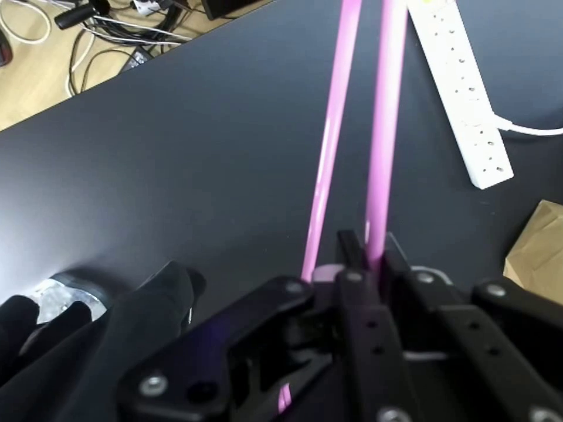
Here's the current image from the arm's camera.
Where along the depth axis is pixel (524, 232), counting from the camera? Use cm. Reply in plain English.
Close to 65.7 cm.

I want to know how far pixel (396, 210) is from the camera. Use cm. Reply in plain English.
69.2 cm.

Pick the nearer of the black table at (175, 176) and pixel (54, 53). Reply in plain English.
The black table at (175, 176), it seems.

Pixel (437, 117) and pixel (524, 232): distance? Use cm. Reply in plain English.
I'd say 22.3 cm.

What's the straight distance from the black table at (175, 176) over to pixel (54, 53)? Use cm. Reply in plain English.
About 101.8 cm, straight-line.

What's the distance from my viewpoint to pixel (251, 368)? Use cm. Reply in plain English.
Its depth is about 10.3 cm.

